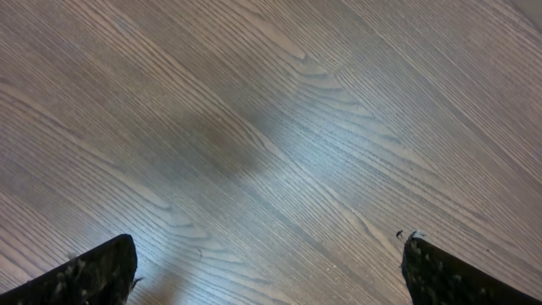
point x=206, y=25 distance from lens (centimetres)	36.7
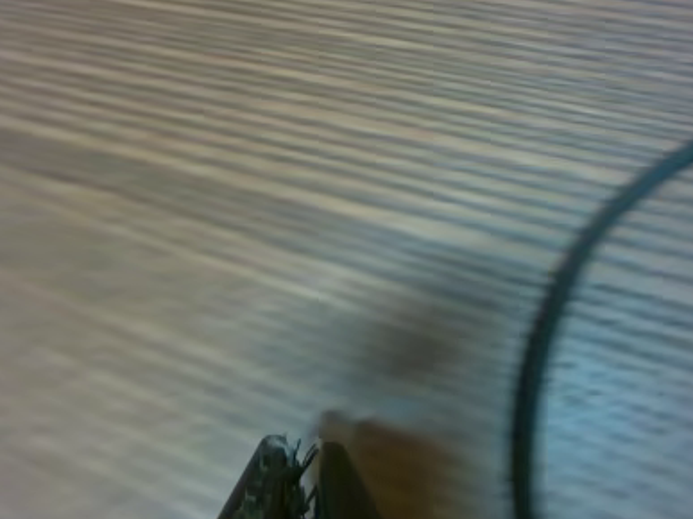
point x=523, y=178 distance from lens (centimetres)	12.9
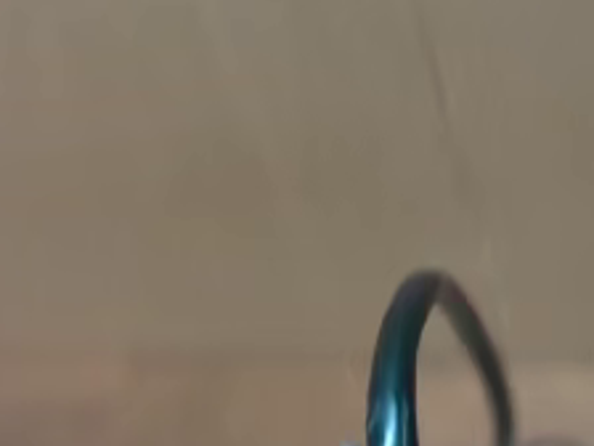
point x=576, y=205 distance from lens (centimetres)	57.3
